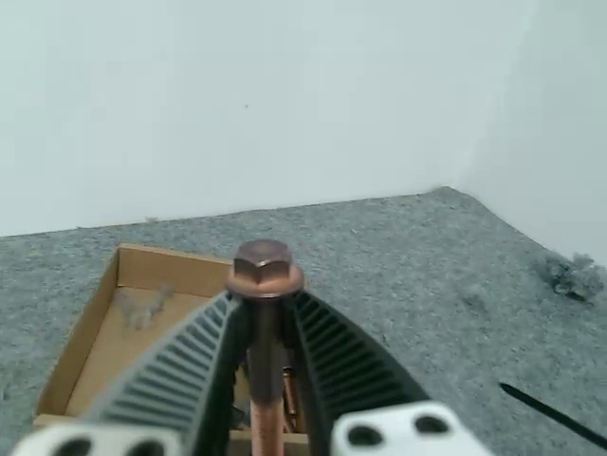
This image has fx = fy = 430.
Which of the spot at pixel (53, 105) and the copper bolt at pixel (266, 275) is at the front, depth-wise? The copper bolt at pixel (266, 275) is nearer the lens.
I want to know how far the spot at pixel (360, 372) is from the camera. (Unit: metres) Approximately 0.090 metres.
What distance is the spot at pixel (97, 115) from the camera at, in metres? Approximately 0.443 metres.
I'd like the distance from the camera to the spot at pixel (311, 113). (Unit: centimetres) It's about 57.9 centimetres away.
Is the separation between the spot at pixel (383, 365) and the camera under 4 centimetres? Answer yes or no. no
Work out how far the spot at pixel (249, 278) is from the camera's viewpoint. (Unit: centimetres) Maybe 11.6 centimetres.
